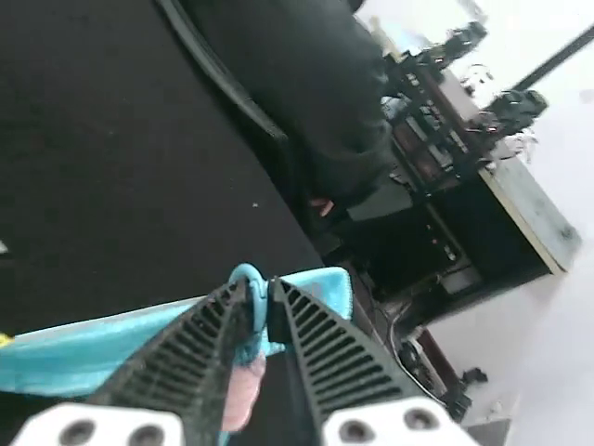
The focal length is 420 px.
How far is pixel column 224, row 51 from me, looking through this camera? 597 mm.
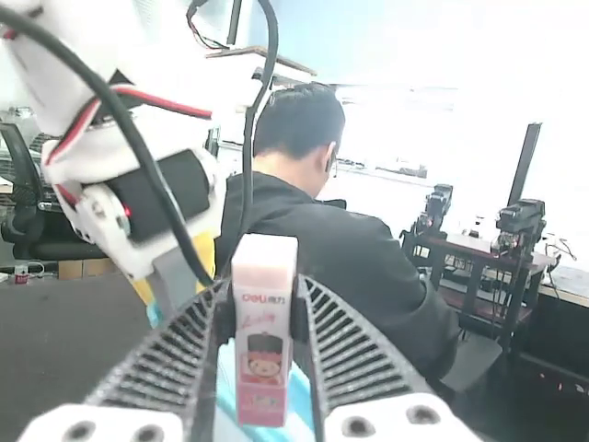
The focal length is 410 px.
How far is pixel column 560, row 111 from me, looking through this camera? 2038 mm.
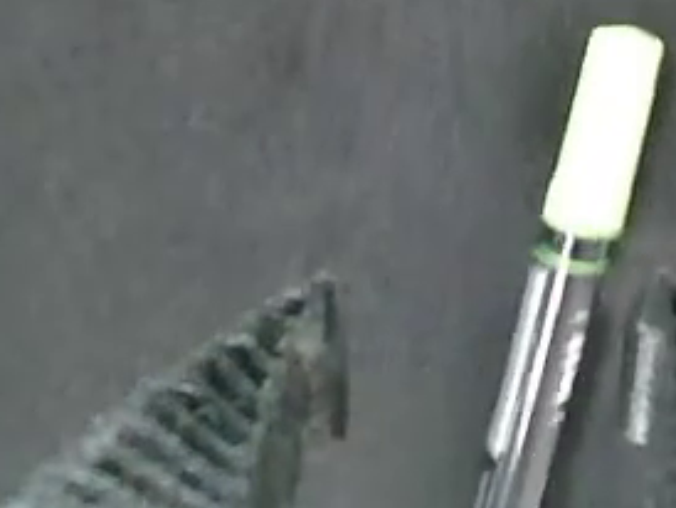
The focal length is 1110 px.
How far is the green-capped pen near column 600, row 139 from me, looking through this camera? 146 mm.
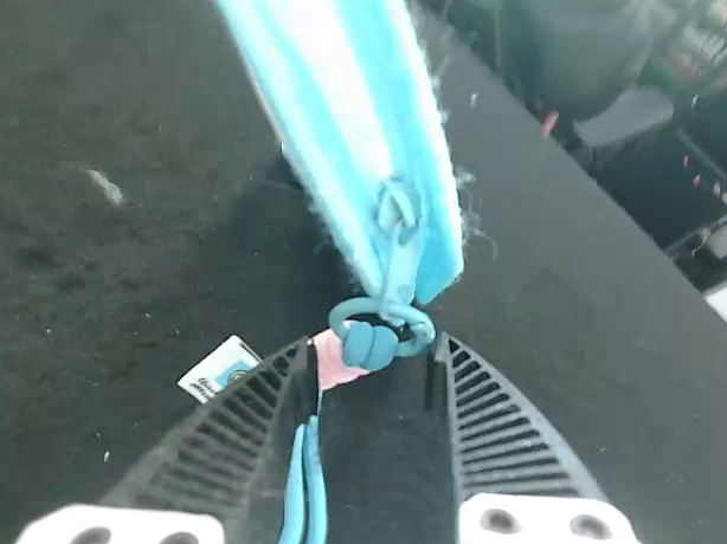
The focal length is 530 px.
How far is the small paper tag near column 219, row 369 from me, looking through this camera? 230 mm.
